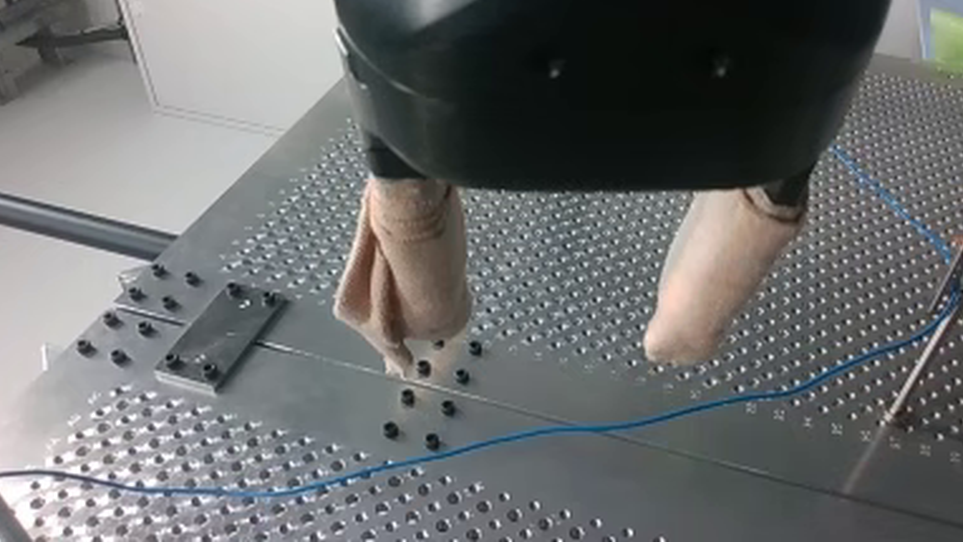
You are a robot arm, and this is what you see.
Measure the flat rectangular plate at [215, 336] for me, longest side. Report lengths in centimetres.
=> 9.9 cm
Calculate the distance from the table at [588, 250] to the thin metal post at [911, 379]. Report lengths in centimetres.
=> 27.7 cm
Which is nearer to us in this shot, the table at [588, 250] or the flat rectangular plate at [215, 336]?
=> The flat rectangular plate
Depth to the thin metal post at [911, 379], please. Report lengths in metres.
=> 0.533 m
